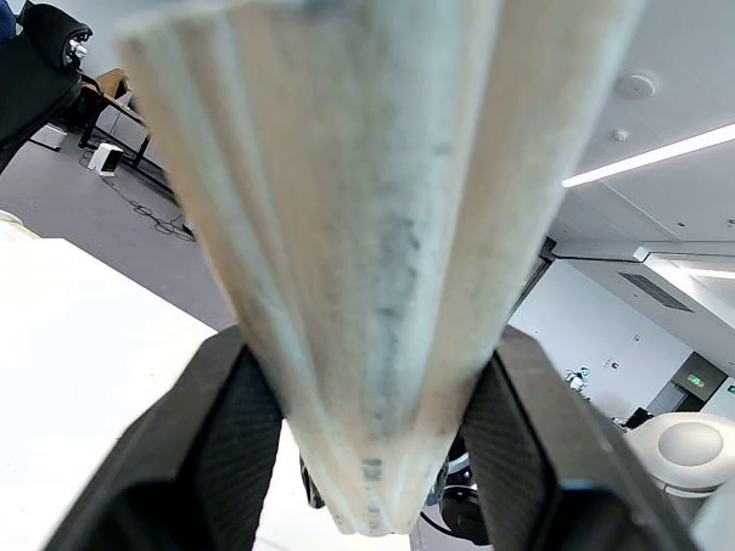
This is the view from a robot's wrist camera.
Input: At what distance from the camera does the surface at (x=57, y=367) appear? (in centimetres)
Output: 37.9
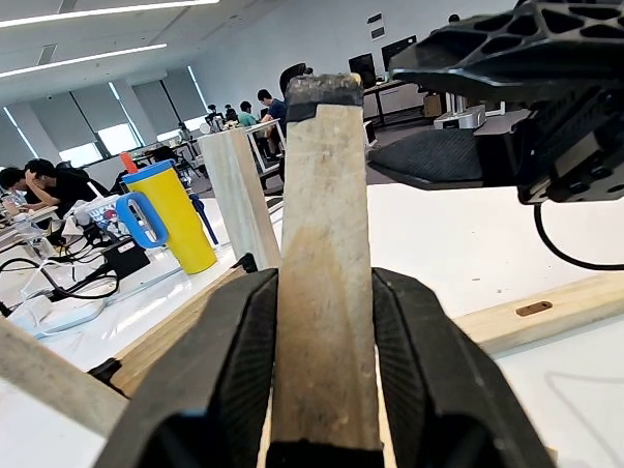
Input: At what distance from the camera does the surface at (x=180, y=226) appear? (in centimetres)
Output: 59.7
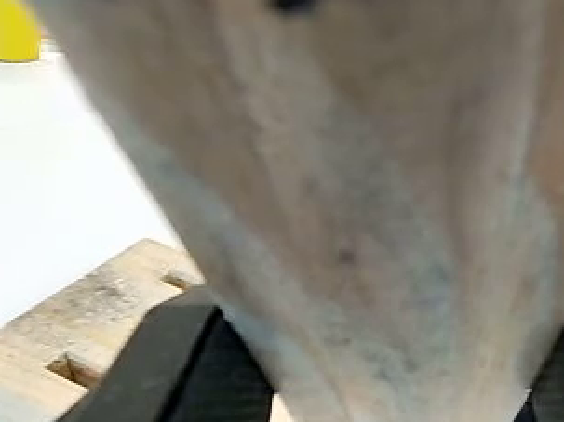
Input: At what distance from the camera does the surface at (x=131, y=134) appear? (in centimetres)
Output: 5.3
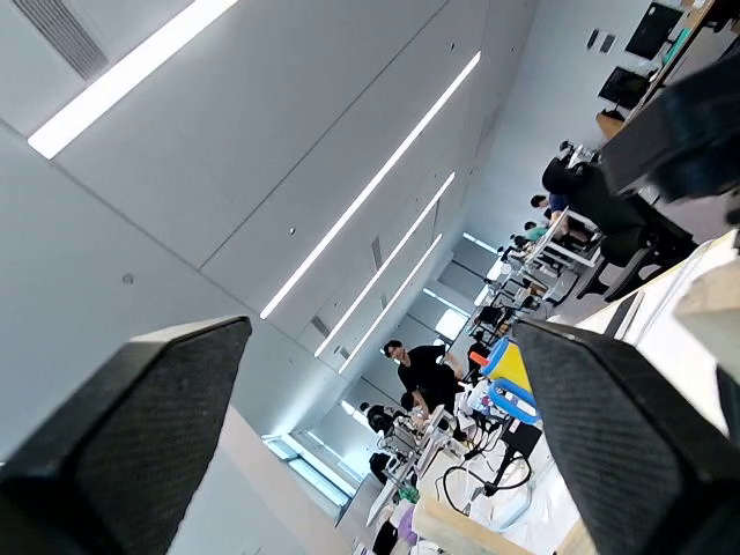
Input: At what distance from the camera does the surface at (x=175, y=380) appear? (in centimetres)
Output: 6.4
